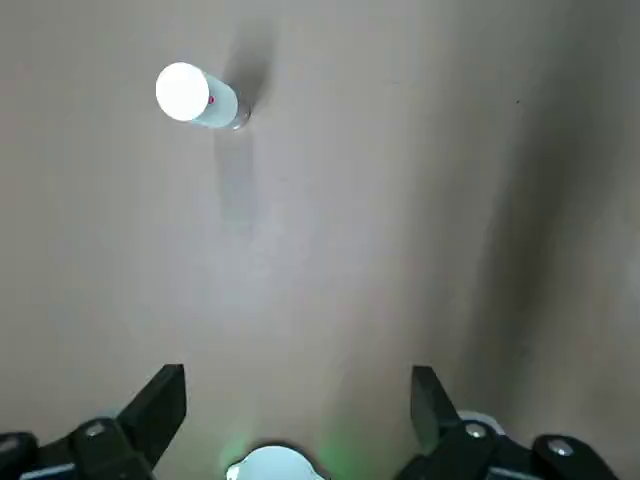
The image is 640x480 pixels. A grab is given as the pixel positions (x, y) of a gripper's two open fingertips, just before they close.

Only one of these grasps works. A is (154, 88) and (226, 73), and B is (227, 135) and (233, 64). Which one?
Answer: A

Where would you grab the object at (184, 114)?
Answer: [[184, 130], [204, 61]]

